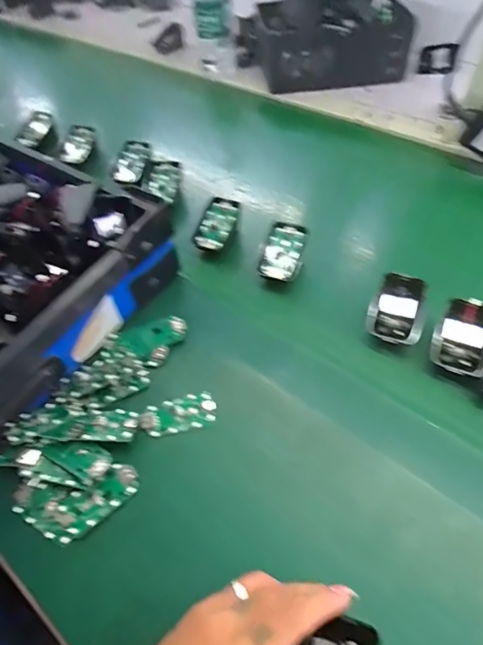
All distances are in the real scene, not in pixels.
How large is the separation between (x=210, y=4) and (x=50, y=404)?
714mm

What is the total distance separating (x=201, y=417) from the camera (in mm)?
378

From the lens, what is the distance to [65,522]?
33.4 cm

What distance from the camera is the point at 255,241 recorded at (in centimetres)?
50.2

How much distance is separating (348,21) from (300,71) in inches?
5.26

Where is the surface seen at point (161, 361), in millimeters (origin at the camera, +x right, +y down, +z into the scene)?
(-79, 38, 418)

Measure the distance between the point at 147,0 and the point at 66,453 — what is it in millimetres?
1196

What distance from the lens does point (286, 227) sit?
1.577 ft

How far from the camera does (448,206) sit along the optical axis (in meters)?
0.70

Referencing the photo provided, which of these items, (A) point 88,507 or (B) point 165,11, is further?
(B) point 165,11

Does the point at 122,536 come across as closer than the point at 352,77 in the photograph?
Yes

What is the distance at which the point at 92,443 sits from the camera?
1.180 ft

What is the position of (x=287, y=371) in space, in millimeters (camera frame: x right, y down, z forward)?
(46, 49, 423)

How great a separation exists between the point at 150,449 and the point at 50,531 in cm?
9.6

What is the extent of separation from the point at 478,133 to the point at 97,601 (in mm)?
636

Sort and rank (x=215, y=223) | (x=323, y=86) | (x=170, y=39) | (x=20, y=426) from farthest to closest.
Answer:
(x=170, y=39) → (x=323, y=86) → (x=215, y=223) → (x=20, y=426)

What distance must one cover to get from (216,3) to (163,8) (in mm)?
523

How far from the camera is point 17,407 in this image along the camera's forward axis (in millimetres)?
365

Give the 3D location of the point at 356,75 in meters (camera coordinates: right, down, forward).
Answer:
(0.194, -0.416, 0.719)

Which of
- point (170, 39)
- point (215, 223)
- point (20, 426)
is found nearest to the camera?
point (20, 426)

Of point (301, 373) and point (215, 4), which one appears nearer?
point (301, 373)

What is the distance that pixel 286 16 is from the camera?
72.5 cm

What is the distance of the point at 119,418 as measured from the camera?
37.3 centimetres
